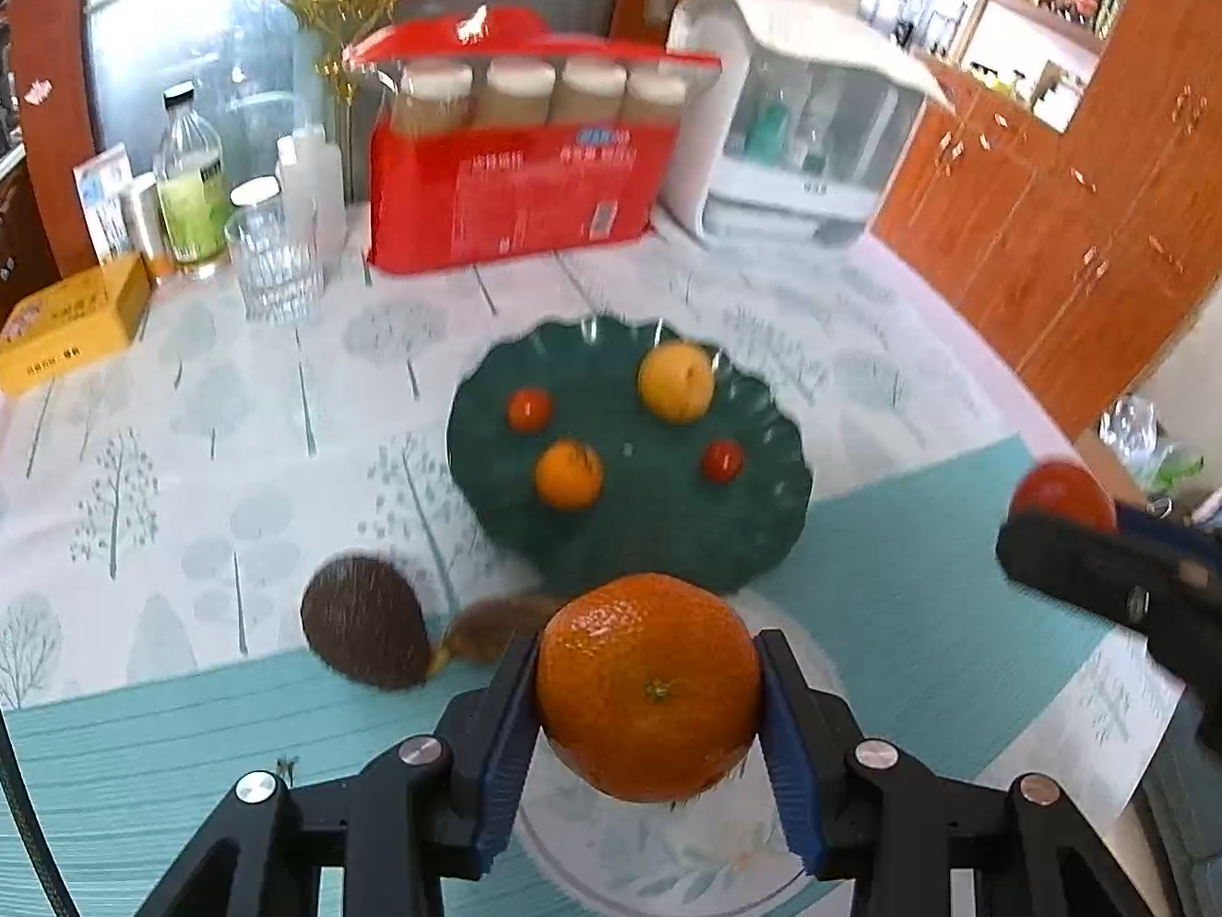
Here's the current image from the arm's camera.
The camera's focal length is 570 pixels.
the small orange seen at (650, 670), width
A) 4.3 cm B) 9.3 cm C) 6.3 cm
A
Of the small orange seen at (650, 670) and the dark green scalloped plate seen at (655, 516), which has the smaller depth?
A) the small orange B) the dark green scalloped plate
A
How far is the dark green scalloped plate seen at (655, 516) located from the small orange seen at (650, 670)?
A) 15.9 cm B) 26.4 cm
B
